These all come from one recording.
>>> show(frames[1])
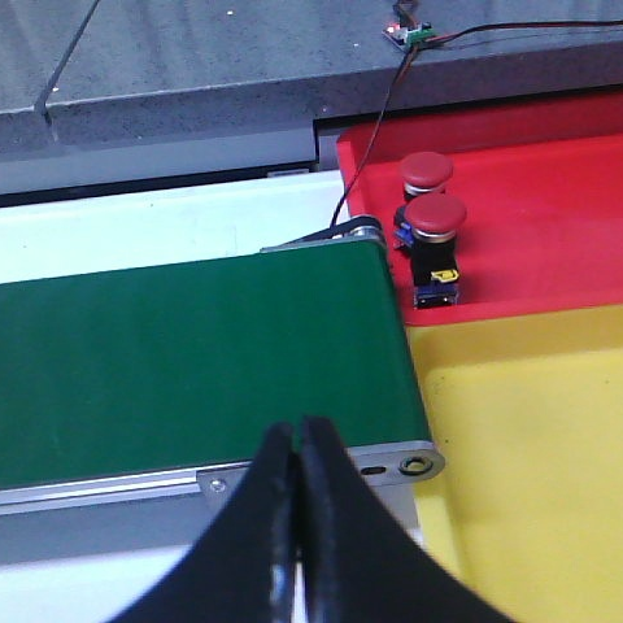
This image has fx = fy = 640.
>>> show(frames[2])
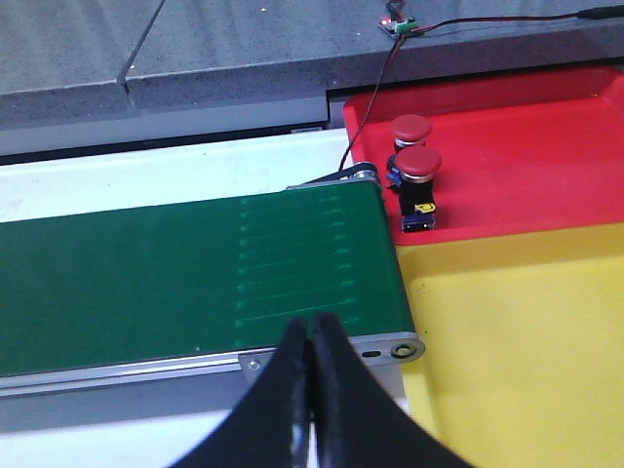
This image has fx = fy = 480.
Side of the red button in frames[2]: right.
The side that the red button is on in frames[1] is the right.
